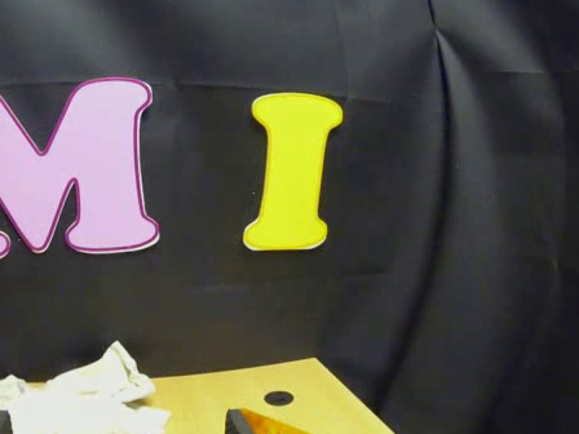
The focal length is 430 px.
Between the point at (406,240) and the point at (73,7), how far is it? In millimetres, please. ~846 millimetres
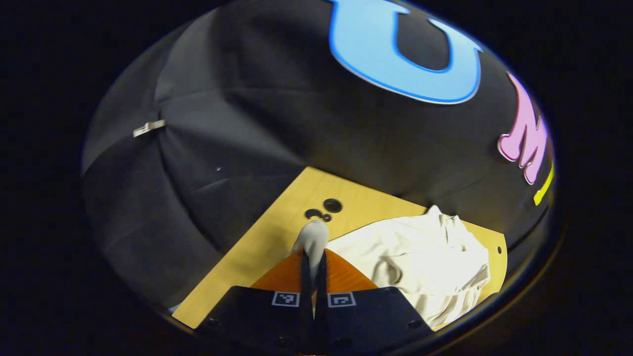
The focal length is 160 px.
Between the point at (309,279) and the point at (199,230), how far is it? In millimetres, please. ~587 millimetres
